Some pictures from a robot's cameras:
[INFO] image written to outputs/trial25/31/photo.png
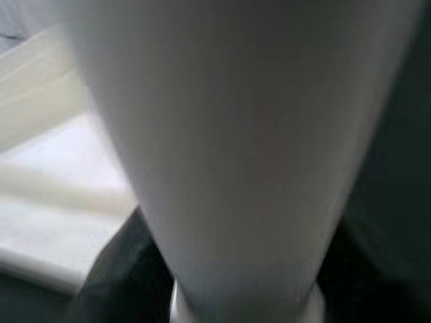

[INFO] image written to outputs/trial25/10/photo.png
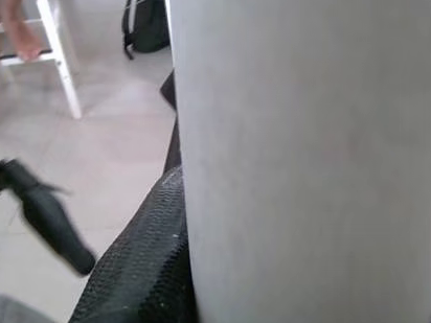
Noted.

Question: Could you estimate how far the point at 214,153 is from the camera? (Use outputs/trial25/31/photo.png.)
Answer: 4.5 cm.

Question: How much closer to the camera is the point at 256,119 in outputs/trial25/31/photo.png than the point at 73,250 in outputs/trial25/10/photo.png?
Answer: 19.7 cm.

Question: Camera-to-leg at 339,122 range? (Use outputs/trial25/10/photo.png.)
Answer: 4.9 cm.

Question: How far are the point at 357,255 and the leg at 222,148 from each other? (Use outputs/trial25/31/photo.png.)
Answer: 4.0 cm.

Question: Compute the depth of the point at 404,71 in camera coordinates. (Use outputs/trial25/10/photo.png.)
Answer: 4.5 cm.

